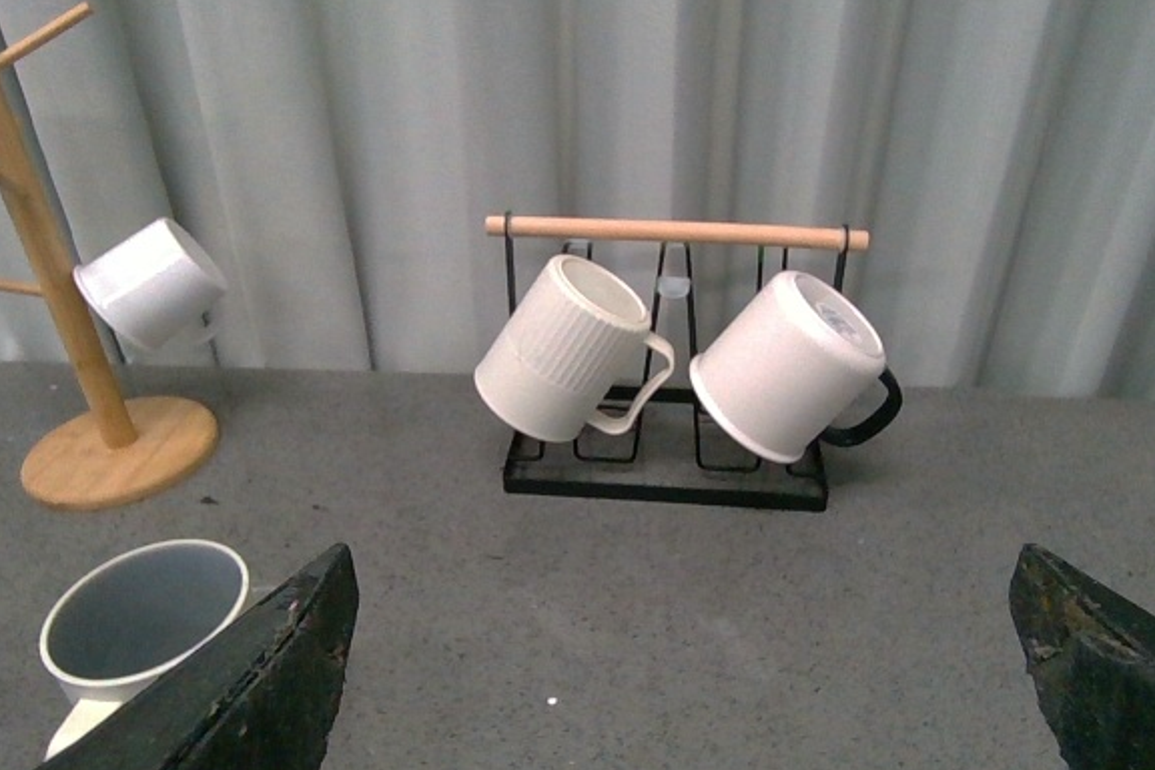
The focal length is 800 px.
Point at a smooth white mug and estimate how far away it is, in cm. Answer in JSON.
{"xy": [799, 351], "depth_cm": 45.5}
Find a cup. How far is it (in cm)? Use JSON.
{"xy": [568, 341], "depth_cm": 47.6}
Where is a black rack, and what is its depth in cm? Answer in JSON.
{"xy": [674, 458], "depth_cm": 59.0}
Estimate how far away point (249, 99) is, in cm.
56.7
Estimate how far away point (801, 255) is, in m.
0.54
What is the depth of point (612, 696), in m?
0.41
